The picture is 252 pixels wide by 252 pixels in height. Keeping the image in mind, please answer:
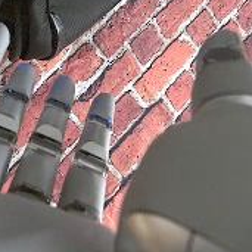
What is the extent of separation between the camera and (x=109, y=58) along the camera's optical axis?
0.726 metres

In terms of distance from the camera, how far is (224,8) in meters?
0.879

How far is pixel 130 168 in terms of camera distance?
75.4 cm

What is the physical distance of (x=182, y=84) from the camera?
0.816m

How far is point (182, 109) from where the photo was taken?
815 millimetres

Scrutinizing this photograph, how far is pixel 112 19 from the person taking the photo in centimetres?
72.7

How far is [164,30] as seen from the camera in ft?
2.604

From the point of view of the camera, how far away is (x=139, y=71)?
0.762 meters

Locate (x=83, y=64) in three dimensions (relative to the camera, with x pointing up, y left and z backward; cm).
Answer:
(12.4, 9.6, -69.7)

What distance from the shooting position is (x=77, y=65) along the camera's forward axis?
69.0 cm
